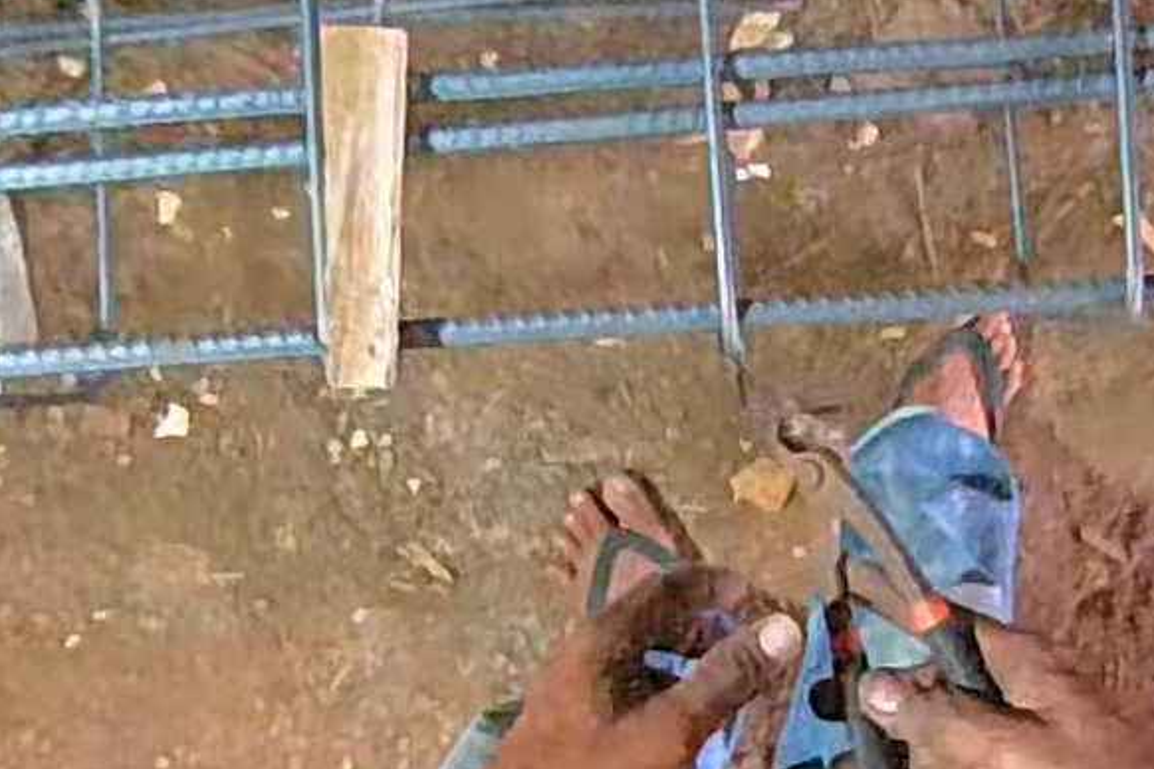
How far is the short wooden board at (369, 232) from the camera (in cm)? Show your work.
Edge pixels: (362, 25), (362, 395)
Physical size ≈ 14.8 cm
Size in pixels = 395 − 25 = 370 px
Focal length ≈ 1350 px
Depth = focal length × physical size / size in pixels = 1350 × 14.8 / 370 = 54.0 cm
